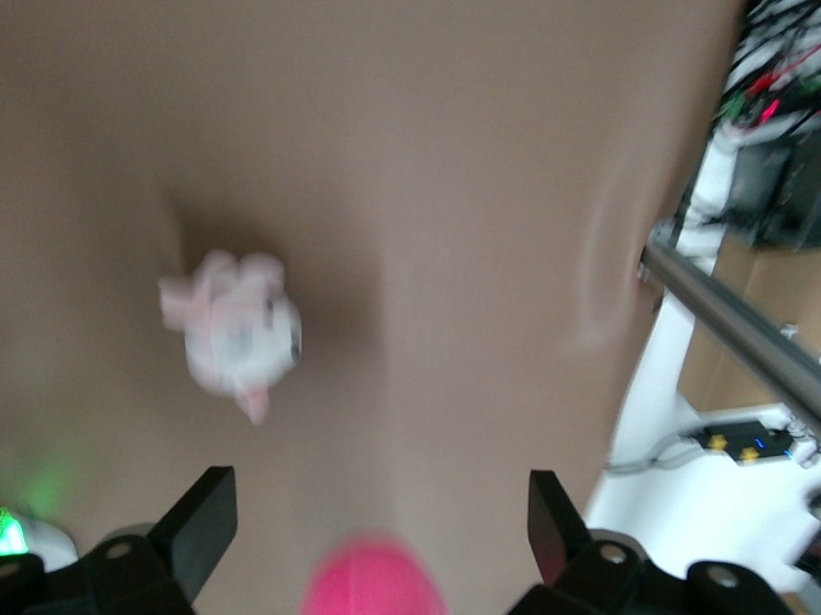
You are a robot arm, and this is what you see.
To land the fingertips on the pink toy @ 237,319, translate the gripper one hundred fifty-four millimetres to the left, thirty millimetres up and three hundred millimetres forward.
